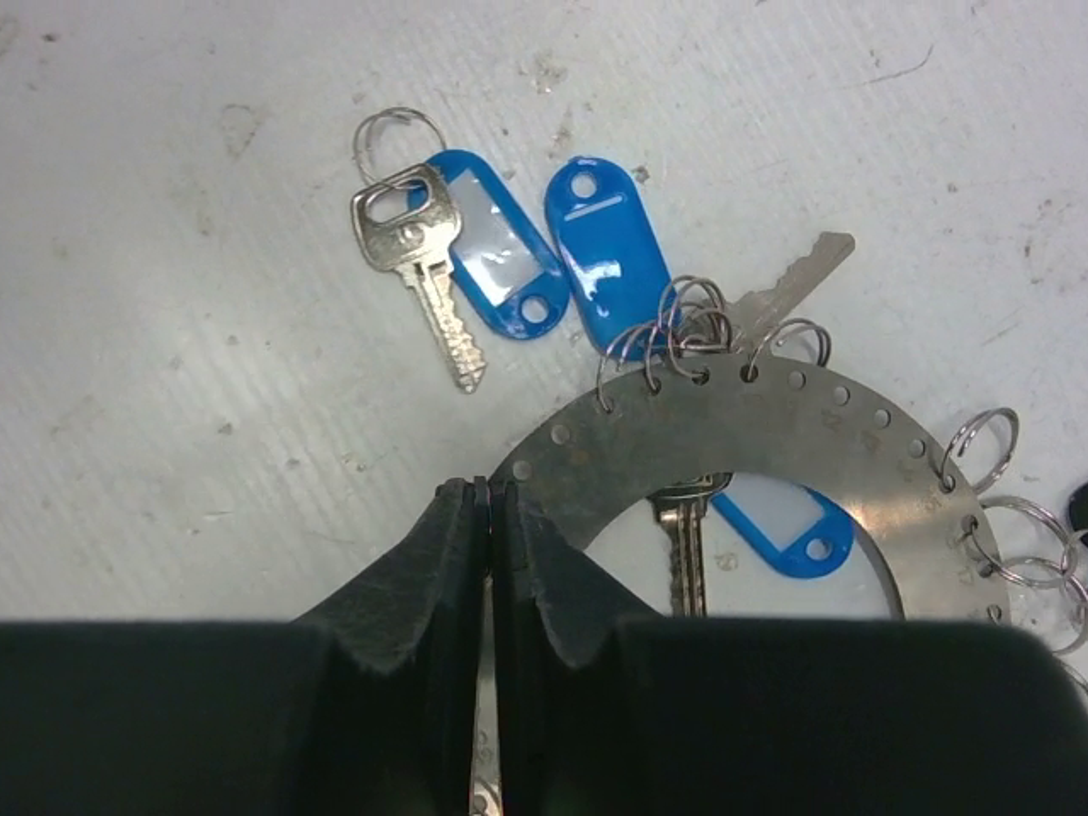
[INFO] the blue tag at (595, 213) width estimate: 0.022 m
[INFO] the blue tag at (595, 213) span: 0.041 m
[INFO] depth at the blue tag at (595, 213): 0.173 m
